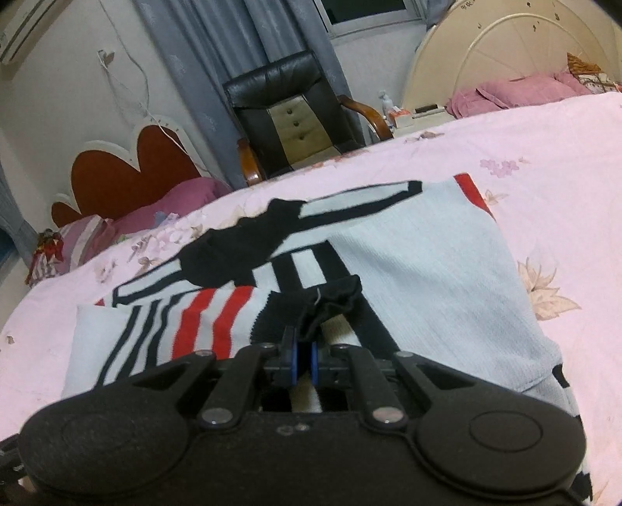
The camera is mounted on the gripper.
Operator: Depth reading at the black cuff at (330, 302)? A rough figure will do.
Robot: 16 cm
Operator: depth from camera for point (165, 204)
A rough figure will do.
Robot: 147 cm
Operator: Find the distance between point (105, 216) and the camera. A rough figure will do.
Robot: 162 cm
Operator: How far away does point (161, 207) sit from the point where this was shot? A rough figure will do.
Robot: 148 cm
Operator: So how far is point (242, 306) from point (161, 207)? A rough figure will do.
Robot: 152 cm
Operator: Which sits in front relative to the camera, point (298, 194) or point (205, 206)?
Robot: point (298, 194)
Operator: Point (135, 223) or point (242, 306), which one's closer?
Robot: point (242, 306)
